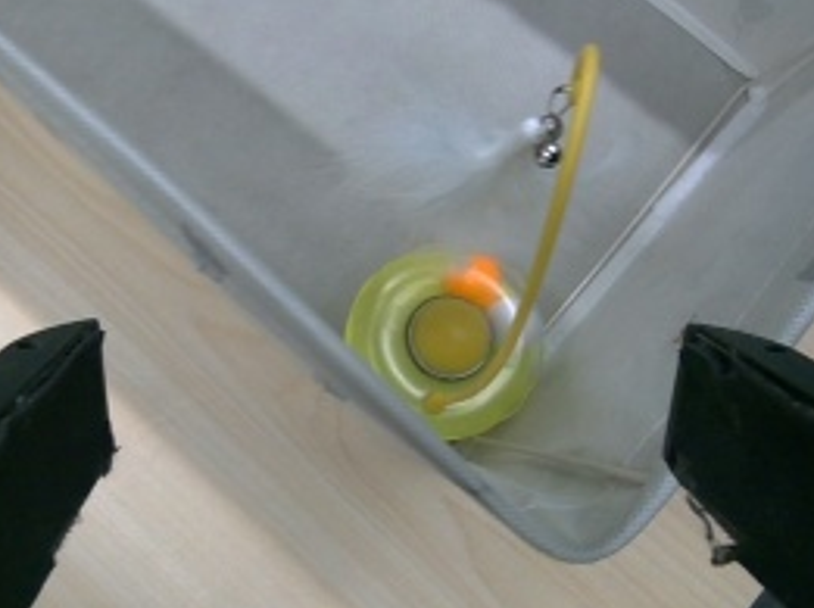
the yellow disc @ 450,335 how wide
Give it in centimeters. 3.6cm
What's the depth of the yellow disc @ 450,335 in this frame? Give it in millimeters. 303mm
